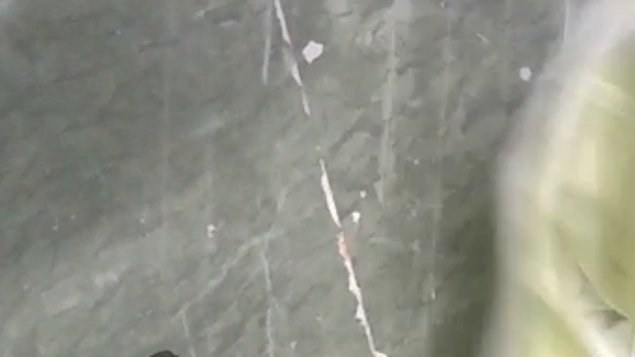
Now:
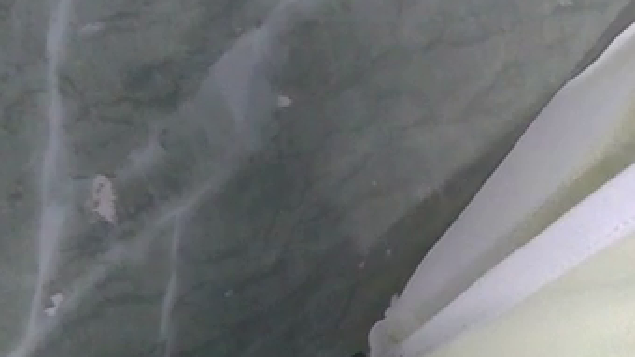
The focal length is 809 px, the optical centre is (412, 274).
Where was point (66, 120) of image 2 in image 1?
out of view
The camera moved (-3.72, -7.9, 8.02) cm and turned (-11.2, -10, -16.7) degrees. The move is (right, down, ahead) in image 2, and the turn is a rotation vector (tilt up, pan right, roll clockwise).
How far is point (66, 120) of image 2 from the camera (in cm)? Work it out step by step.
In image 1: out of view, so can't triangulate
Depth ~ 11.8 cm
